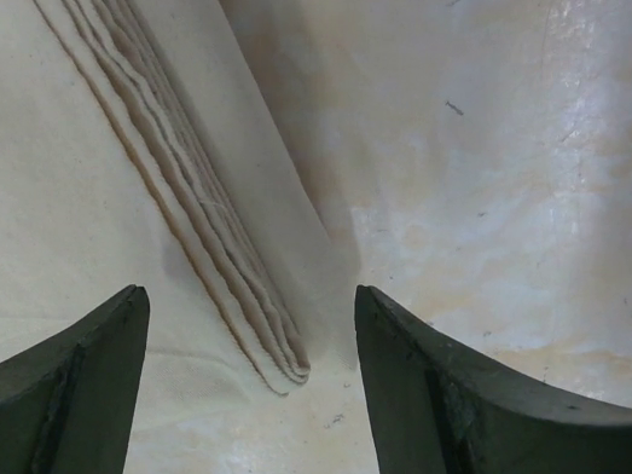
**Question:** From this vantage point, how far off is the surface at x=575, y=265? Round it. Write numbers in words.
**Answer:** Twenty centimetres.

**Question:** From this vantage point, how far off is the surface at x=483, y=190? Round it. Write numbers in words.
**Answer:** Nineteen centimetres.

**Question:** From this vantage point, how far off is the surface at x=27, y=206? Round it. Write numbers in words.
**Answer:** Seventeen centimetres.

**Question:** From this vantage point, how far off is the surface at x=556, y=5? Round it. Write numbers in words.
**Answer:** Sixteen centimetres.

